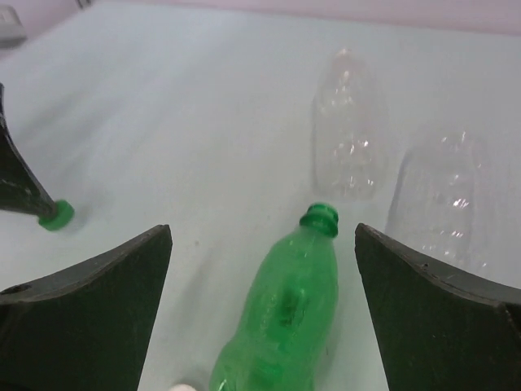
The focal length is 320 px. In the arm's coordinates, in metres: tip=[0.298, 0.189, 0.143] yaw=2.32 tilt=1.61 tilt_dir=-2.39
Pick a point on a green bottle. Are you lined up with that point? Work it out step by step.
Green bottle: at (278, 301)
Going straight down, the gripper lands at: (282, 308)
Offset right in the picture ≈ -0.004 m
Offset up in the picture ≈ 0.005 m
Picture right, in the arm's axes = (cos(yaw), sin(yaw)) = (cos(2.32), sin(2.32)) = (-0.681, 0.732)
Picture up, in the arm's axes = (-sin(yaw), cos(yaw)) = (-0.732, -0.681)
Move = offset right · picture right + offset up · picture up = -0.004 · (-0.681, 0.732) + 0.005 · (-0.732, -0.681) = (-0.001, -0.006) m
Goal = tip + move = (0.298, 0.189) + (-0.001, -0.006) = (0.297, 0.183) m
Length of the move = √((-0.001)² + (-0.006)²) = 0.006 m
Lined up (within 0.02 m)? 0.006 < 0.02, so yes
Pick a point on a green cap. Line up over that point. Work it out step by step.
Green cap: at (321, 217)
Going straight down, the gripper lands at: (282, 308)
Offset right in the picture ≈ 0.034 m
Offset up in the picture ≈ 0.071 m
Picture right, in the arm's axes = (cos(yaw), sin(yaw)) = (cos(2.32), sin(2.32)) = (-0.681, 0.732)
Picture up, in the arm's axes = (-sin(yaw), cos(yaw)) = (-0.732, -0.681)
Move = offset right · picture right + offset up · picture up = 0.034 · (-0.681, 0.732) + 0.071 · (-0.732, -0.681) = (-0.075, -0.023) m
Goal = tip + move = (0.298, 0.189) + (-0.075, -0.023) = (0.223, 0.166) m
Length of the move = √((-0.075)² + (-0.023)²) = 0.078 m
Lined up already (within 0.02 m)? 0.078 ≥ 0.02, so no
